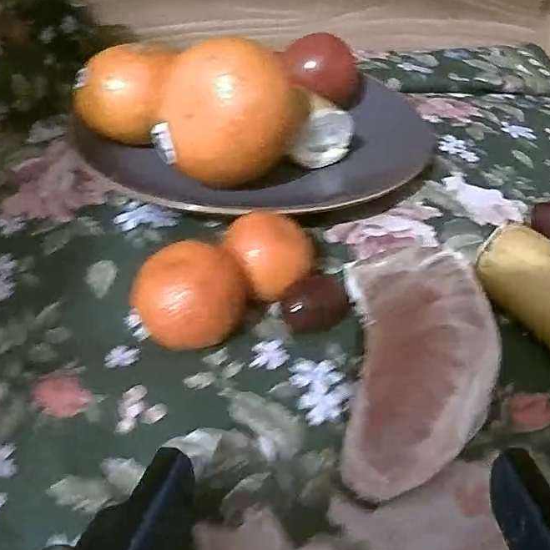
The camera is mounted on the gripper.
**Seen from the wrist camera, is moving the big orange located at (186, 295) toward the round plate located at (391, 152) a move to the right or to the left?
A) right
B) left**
A) right

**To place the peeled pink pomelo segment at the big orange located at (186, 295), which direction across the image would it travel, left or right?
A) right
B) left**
B) left

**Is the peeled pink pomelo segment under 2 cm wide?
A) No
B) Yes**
A) No

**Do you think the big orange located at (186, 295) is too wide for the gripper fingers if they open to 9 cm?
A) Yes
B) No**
B) No

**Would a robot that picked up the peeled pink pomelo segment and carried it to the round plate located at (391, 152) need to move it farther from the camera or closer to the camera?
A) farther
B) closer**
A) farther

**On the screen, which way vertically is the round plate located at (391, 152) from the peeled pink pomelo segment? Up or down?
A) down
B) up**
B) up

